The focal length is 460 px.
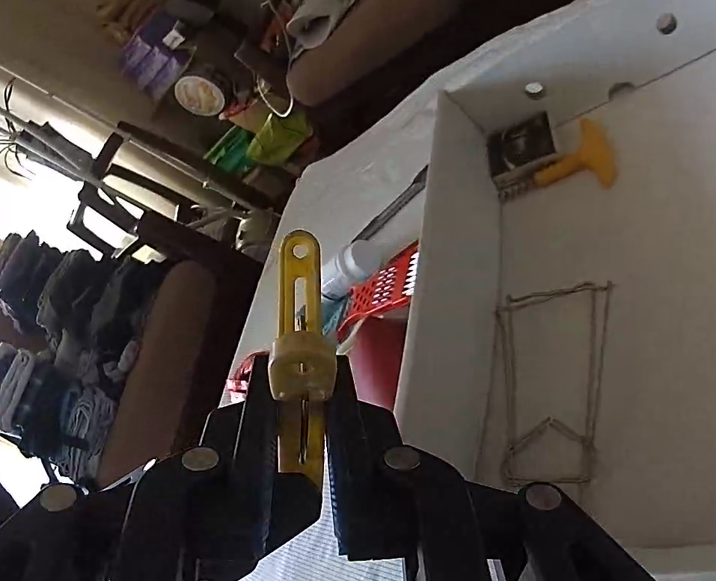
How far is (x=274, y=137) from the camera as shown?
151.5 cm

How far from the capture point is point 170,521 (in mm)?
63

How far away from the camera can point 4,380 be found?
968 millimetres

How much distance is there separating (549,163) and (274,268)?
1.673ft

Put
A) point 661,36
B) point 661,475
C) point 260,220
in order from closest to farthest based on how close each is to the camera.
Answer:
point 661,475
point 661,36
point 260,220

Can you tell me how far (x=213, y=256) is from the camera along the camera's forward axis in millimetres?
1232

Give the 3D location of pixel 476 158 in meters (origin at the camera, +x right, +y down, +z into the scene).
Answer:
(0.115, -0.122, 0.416)

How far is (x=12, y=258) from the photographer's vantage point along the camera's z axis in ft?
3.642

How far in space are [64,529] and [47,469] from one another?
1277 millimetres

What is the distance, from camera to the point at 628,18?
0.925 ft

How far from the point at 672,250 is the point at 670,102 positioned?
13.9 cm

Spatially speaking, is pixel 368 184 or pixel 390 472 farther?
pixel 368 184

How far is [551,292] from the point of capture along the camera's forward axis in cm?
34.8

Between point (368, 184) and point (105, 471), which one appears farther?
point (105, 471)

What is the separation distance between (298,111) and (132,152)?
820 mm

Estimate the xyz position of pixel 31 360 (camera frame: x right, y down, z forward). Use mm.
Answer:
(-865, 208, 1013)

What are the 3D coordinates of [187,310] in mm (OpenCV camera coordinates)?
(-442, 57, 1151)

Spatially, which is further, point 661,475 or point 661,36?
point 661,36

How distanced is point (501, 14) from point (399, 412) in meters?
0.952

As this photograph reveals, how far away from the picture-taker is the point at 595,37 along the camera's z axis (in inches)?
12.17

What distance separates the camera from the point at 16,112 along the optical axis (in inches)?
54.44

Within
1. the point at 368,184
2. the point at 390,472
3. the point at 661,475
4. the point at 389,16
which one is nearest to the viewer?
the point at 390,472

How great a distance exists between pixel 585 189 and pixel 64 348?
4.404ft
